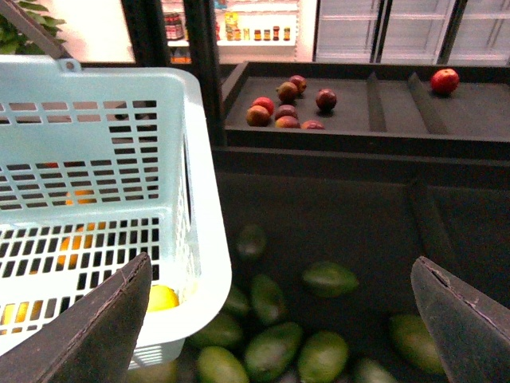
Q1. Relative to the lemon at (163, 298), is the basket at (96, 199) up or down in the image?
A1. up

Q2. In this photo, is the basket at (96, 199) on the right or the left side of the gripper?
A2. left

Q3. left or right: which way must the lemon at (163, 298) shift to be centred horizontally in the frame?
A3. right

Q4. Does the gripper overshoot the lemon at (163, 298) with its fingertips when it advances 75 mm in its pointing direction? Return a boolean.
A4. false

